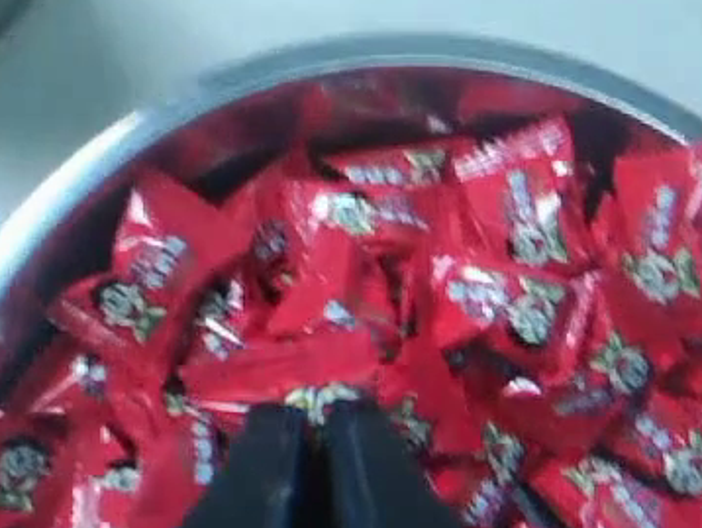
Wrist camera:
Depth-wise, of point (44, 440) and point (216, 28), the nearer is point (44, 440).
As the crow flies, point (216, 28) to point (97, 244) is 7.7cm.
The actual distance between point (240, 211) and point (44, 440) is close to 7.0cm.
The depth at point (544, 89) is 23.4cm.
The camera sees point (363, 316) at a depth of 21.4cm.
